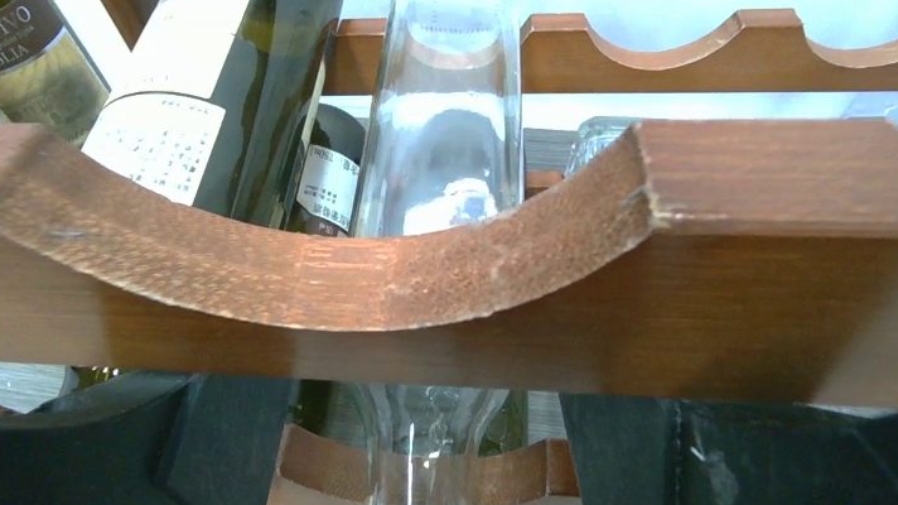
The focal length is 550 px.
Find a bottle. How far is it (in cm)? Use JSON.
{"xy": [206, 116], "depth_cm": 18.1}
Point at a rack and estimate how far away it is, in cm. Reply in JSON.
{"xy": [740, 264], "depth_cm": 5.2}
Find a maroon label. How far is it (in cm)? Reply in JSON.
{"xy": [3, 38], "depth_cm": 27.4}
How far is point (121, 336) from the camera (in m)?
0.070
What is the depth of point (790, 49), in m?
0.249
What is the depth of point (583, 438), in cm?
11.6
